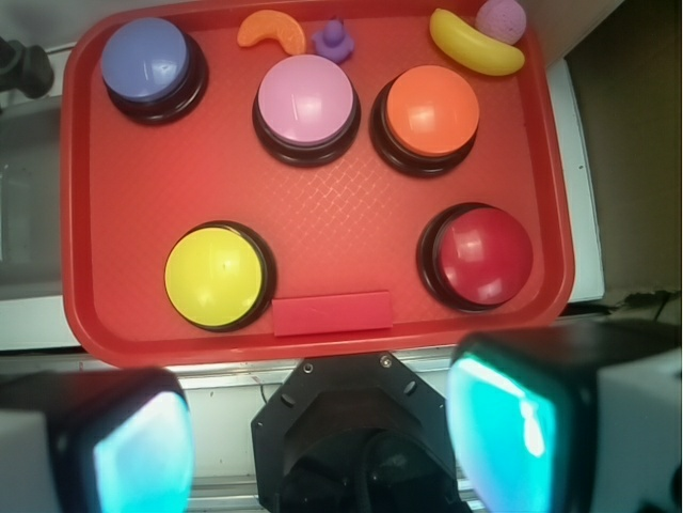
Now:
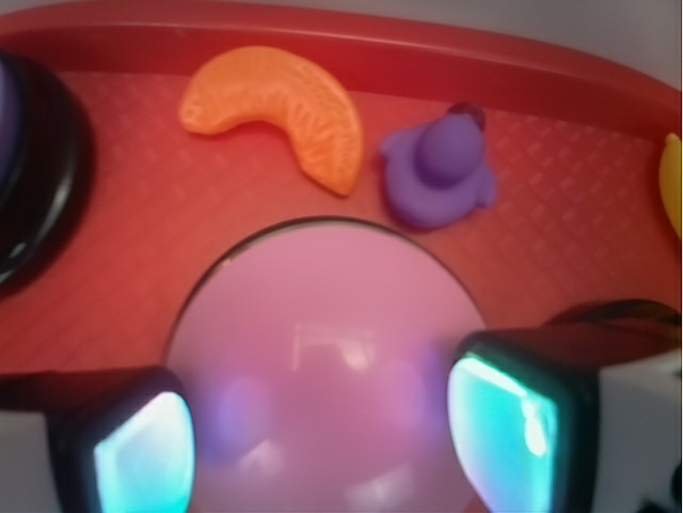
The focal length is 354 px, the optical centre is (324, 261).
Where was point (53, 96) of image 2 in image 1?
[190, 39]
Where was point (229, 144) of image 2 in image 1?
[257, 49]
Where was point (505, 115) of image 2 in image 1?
[361, 19]
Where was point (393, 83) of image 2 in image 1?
[314, 15]
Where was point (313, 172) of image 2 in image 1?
[289, 52]
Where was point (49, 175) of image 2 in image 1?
[198, 66]
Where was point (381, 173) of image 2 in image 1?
[315, 49]
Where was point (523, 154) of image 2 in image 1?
[369, 32]
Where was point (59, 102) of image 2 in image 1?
[192, 41]
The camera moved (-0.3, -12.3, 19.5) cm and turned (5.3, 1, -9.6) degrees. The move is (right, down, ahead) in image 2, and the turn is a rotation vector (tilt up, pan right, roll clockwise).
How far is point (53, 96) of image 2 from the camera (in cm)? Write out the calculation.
In image 1: (190, 39)
Lens distortion: too large to triangulate
Depth ≈ 10.0 cm
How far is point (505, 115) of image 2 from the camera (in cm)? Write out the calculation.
In image 1: (361, 19)
Lens distortion: too large to triangulate
Depth ≈ 11.7 cm
